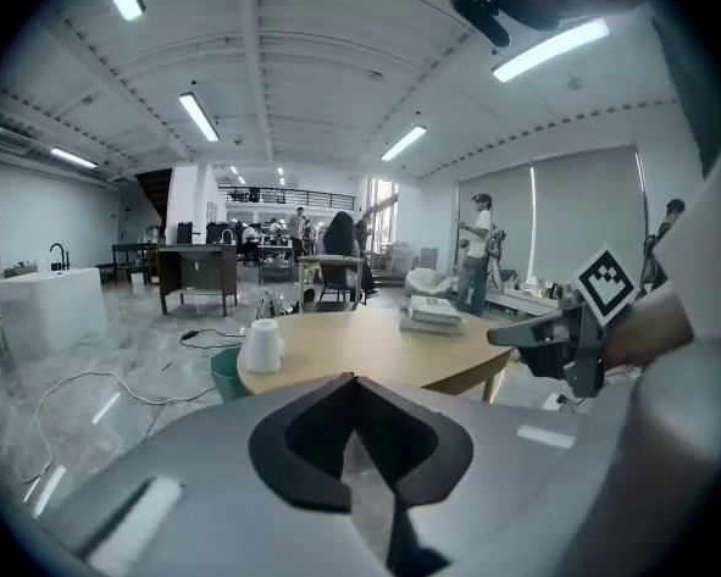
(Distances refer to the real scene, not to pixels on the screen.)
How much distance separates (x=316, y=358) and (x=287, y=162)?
4442mm

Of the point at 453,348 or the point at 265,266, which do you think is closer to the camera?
the point at 453,348

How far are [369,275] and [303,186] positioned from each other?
501.4cm

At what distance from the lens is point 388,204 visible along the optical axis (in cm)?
550.1

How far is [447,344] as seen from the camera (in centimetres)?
55.8

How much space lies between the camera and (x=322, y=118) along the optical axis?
7.587 feet

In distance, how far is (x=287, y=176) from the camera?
16.225 ft

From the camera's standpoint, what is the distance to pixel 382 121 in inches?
93.42

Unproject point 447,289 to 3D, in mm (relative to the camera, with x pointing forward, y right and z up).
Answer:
(3136, 1547, -23)

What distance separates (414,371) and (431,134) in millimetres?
3784

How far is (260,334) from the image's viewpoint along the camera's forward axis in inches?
13.18

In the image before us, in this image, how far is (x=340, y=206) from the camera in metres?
5.720

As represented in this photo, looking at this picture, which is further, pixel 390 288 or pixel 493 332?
pixel 390 288

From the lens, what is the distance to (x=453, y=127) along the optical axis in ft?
7.406

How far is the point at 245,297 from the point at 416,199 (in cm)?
487.4

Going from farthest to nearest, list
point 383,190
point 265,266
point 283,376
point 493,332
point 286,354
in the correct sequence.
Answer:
point 383,190 → point 265,266 → point 286,354 → point 283,376 → point 493,332

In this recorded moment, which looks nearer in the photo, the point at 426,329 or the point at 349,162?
the point at 426,329

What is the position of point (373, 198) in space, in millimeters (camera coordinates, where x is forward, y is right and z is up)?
(5705, 460, 2982)

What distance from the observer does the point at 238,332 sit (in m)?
1.400

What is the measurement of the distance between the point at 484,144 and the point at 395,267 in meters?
3.763

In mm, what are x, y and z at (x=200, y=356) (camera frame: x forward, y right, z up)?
(962, -1081, -472)

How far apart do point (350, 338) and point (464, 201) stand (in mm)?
4360

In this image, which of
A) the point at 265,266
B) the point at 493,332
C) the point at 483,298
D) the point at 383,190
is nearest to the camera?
the point at 493,332
